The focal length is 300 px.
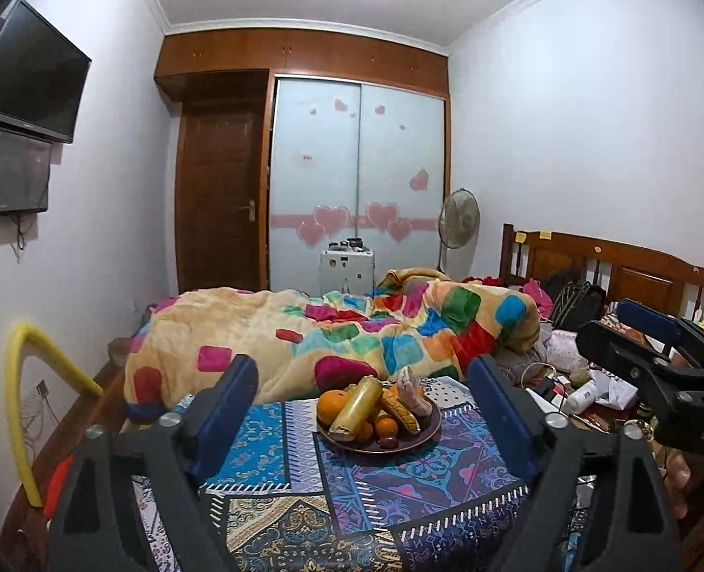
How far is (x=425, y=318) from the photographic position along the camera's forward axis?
1.055 m

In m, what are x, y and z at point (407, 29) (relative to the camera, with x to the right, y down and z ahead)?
(0.440, -2.144, 1.816)

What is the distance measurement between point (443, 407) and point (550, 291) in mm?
1133

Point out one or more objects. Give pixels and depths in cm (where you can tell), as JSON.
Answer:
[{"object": "wooden headboard", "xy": [608, 265], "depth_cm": 105.1}, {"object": "colourful quilt", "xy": [363, 338], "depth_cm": 86.5}, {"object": "long yellow fruit", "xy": [357, 403], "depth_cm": 39.4}, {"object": "yellow tube", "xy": [13, 402]}, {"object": "brown plate", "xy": [414, 443], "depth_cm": 37.8}]

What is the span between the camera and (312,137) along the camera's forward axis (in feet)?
6.883

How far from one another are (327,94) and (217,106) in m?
1.172

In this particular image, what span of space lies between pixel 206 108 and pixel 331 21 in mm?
1430

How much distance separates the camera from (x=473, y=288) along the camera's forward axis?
3.036ft

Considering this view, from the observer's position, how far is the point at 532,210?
152.9 centimetres

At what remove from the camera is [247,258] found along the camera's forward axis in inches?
107.34

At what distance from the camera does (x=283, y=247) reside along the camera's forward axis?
2.239 metres

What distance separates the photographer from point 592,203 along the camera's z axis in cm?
109.5

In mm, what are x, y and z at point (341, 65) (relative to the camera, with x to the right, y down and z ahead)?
(-101, -1753, 1940)

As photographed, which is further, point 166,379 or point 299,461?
point 166,379

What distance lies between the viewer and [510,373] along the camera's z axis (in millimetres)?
818

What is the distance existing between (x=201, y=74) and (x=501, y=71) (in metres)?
2.267

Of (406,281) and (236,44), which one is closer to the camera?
(406,281)

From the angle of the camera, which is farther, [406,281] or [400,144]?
[400,144]
